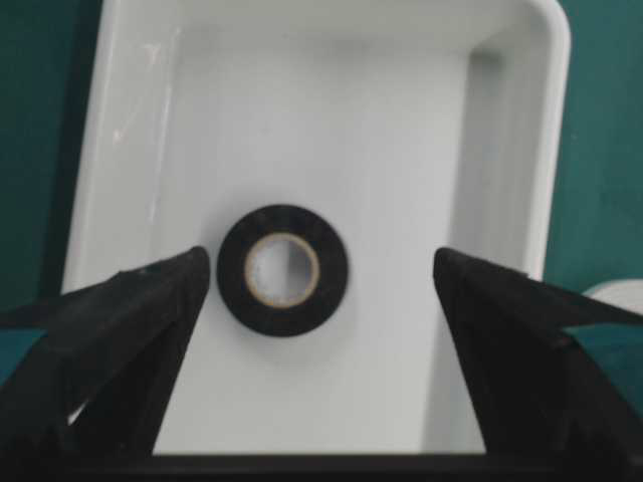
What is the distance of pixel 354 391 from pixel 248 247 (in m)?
0.09

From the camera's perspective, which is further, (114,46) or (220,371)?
(220,371)

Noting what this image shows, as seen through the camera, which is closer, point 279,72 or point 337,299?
point 337,299

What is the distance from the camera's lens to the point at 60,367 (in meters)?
0.09

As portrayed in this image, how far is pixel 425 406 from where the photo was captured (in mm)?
326

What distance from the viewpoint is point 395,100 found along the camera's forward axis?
0.33m

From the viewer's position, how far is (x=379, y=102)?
0.33 metres

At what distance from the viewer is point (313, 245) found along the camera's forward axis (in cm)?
31.3

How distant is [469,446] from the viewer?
315 mm

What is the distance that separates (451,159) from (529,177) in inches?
1.89

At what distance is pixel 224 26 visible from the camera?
13.49 inches

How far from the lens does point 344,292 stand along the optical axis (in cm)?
31.3

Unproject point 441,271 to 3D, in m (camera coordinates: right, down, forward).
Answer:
(0.032, 0.009, 0.158)

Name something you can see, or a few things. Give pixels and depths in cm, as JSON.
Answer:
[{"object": "tape", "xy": [283, 269], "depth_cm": 31.8}]

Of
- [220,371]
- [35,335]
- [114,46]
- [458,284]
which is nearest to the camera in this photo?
[35,335]

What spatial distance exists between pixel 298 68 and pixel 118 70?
92mm

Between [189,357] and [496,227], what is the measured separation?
0.17 m

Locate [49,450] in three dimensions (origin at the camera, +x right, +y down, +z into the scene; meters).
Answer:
(-0.036, 0.029, 0.087)
